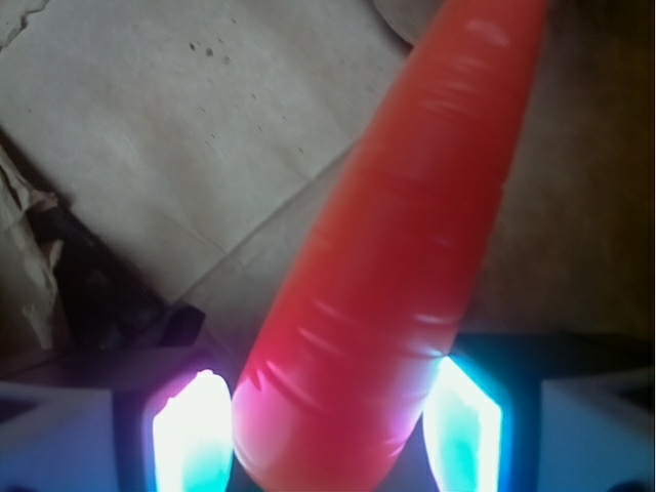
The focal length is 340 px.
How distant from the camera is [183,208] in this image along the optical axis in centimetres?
8.9

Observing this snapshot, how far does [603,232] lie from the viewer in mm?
106

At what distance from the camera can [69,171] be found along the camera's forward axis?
0.083 m

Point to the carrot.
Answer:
[400,276]

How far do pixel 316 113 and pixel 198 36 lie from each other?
3.3 cm

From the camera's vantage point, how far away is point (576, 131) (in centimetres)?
9.5

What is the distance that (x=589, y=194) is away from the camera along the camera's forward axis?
4.00 inches

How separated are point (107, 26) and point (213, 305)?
0.076 meters

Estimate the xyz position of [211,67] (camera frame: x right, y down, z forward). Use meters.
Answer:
(-0.024, -0.044, 0.080)

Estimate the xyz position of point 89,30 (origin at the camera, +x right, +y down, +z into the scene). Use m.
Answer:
(-0.054, -0.053, 0.075)

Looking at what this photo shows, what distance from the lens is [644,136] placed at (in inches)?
3.83

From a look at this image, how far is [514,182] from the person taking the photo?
9.8 centimetres

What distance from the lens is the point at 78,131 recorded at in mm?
81

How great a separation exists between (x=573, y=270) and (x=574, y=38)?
72 millimetres

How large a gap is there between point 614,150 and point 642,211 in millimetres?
27
